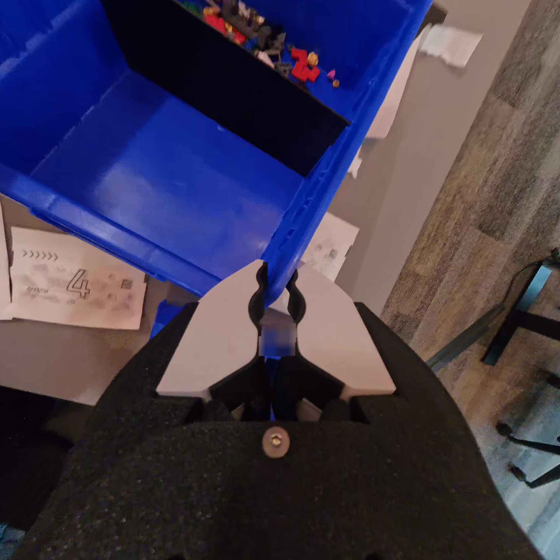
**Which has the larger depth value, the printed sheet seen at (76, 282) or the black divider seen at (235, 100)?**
The printed sheet

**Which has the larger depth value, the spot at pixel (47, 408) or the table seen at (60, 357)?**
The spot at pixel (47, 408)

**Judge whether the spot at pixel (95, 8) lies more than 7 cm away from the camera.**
Yep

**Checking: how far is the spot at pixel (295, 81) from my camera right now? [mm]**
Roughly 244 mm

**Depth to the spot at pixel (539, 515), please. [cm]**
Roughly 158.1 cm

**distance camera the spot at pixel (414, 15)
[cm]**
Roughly 16.5 cm

